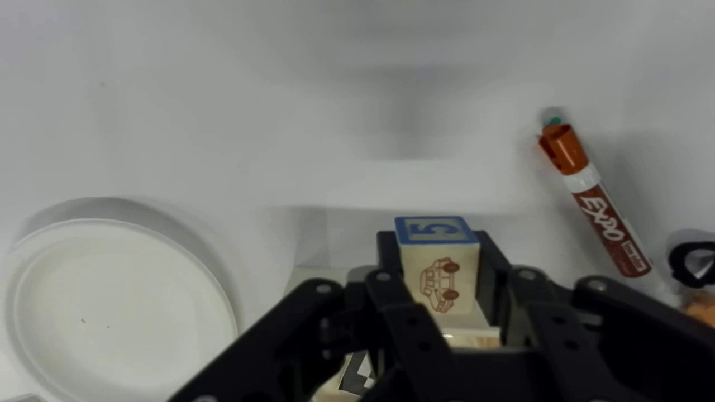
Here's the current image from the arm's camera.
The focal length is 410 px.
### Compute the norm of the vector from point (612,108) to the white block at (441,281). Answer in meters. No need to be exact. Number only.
0.15

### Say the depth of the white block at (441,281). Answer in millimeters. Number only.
156

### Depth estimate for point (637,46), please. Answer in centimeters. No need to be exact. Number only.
21

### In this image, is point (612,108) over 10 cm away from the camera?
yep

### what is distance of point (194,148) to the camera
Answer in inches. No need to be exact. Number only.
9

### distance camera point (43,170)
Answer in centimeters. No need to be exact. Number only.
24

